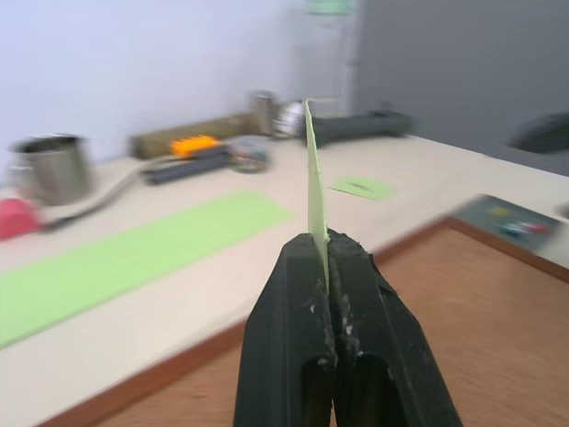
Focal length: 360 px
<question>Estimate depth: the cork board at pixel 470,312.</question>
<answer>Close to 0.28 metres.</answer>
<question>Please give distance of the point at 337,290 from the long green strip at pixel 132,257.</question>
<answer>Approximately 0.34 metres.</answer>
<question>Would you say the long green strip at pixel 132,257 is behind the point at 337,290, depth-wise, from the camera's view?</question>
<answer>Yes</answer>
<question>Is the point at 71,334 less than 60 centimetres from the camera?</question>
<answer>Yes</answer>
